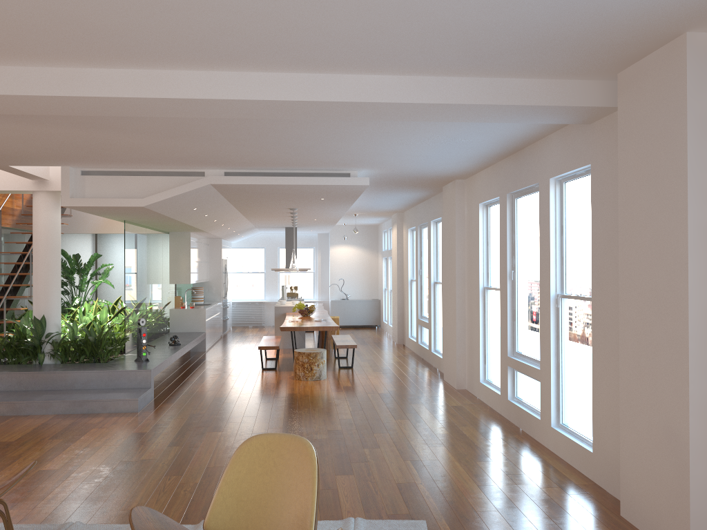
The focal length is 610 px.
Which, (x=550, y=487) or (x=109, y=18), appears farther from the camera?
(x=550, y=487)

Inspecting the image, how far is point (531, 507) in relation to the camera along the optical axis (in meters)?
4.00

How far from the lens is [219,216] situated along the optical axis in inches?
393

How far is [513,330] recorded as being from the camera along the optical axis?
249 inches

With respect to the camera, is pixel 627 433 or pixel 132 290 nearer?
pixel 627 433

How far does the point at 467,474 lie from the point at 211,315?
8.61 metres

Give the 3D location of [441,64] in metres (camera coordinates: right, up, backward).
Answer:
(0.53, 1.21, -3.69)

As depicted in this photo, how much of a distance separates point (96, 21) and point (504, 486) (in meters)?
3.90

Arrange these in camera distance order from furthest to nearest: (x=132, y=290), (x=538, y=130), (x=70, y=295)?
(x=70, y=295), (x=132, y=290), (x=538, y=130)

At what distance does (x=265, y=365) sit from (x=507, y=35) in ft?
24.9

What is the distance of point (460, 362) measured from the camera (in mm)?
7892

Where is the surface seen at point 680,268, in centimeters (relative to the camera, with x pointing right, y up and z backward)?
(174, -2, -325)

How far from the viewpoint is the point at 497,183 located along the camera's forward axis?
261 inches

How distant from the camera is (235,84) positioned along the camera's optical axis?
12.5 ft

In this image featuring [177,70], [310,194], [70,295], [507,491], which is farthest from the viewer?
[70,295]

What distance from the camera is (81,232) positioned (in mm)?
11983

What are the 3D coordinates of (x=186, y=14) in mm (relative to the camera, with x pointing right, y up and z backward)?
(-802, 1207, -2944)

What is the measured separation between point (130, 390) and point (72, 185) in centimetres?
243

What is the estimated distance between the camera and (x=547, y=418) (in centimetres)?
532

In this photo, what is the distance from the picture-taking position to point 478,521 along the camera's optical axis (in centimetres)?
379

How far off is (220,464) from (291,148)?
2878 mm

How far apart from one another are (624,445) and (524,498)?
780 millimetres

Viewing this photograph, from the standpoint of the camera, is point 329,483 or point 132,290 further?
point 132,290
